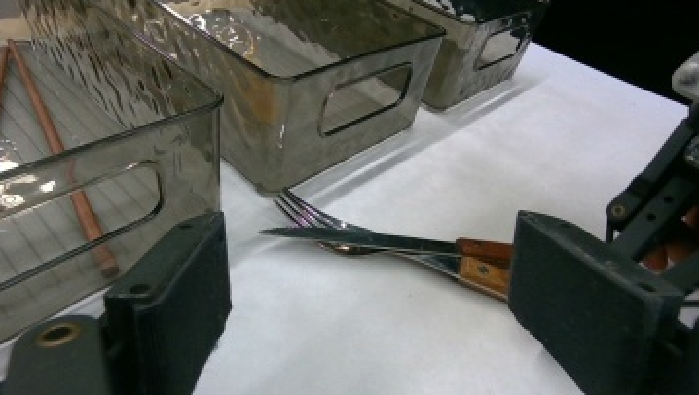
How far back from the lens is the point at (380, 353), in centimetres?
I'd estimate 18.8 cm.
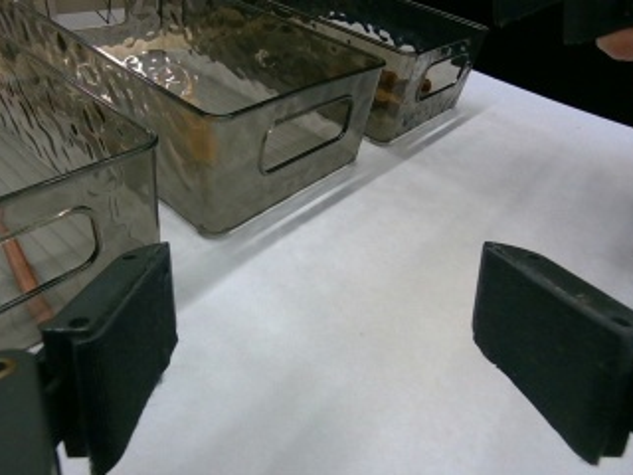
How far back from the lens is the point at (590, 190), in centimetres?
I'd estimate 36.7 cm.
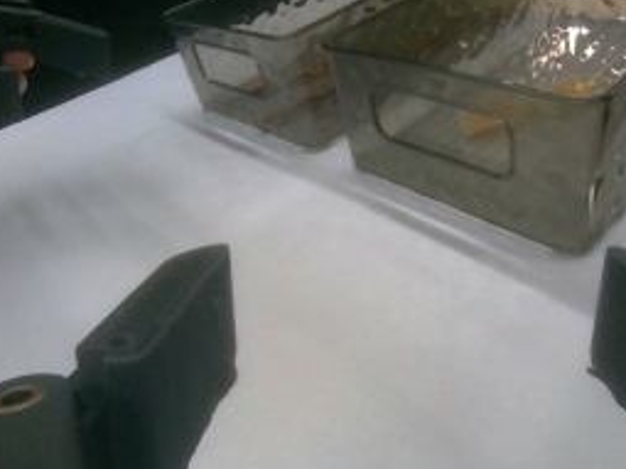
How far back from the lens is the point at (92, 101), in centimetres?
I'd estimate 51.2 cm.
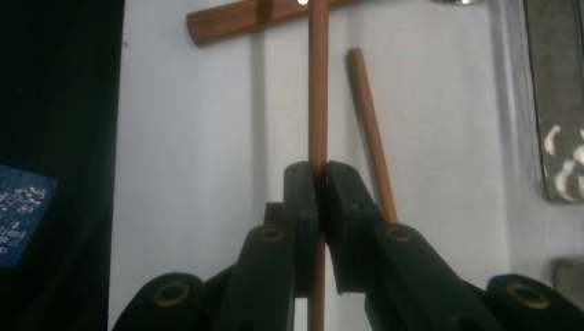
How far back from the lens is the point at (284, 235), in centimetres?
I'd estimate 6.4 cm.
